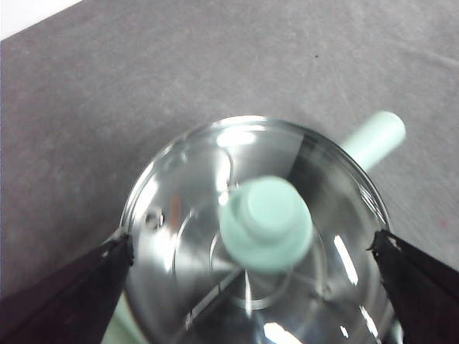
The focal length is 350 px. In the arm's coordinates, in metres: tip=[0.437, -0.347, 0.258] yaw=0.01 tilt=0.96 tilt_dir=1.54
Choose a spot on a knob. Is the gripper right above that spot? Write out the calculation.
Knob: pixel (266, 221)
Spot straight below the gripper: (246, 311)
Error right in the picture: about 0.006 m
Error up in the picture: about 0.024 m
Picture right, in the arm's axes = (cos(yaw), sin(yaw)) = (cos(0.01), sin(0.01)) = (1.000, 0.010)
Picture up, in the arm's axes = (-sin(yaw), cos(yaw)) = (-0.010, 1.000)
Move = error right * picture right + error up * picture up = 0.006 * (1.000, 0.010) + 0.024 * (-0.010, 1.000) = (0.006, 0.024) m
New position = tip + move = (0.437, -0.347) + (0.006, 0.024) = (0.443, -0.323) m
Distance to move = sqrt(0.006^2 + 0.024^2) = 0.025 m
Lined up (within 0.02 m)? 0.025 >= 0.02, so no
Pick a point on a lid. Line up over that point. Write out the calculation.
Lid: pixel (185, 205)
Spot straight below the gripper: (246, 311)
Error right in the picture: about -0.040 m
Error up in the picture: about 0.057 m
Picture right, in the arm's axes = (cos(yaw), sin(yaw)) = (cos(0.01), sin(0.01)) = (1.000, 0.010)
Picture up, in the arm's axes = (-sin(yaw), cos(yaw)) = (-0.010, 1.000)
Move = error right * picture right + error up * picture up = -0.040 * (1.000, 0.010) + 0.057 * (-0.010, 1.000) = (-0.041, 0.057) m
New position = tip + move = (0.437, -0.347) + (-0.041, 0.057) = (0.396, -0.290) m
Distance to move = sqrt((-0.041)^2 + 0.057^2) = 0.070 m
Lined up already (within 0.02 m)? 0.070 >= 0.02, so no
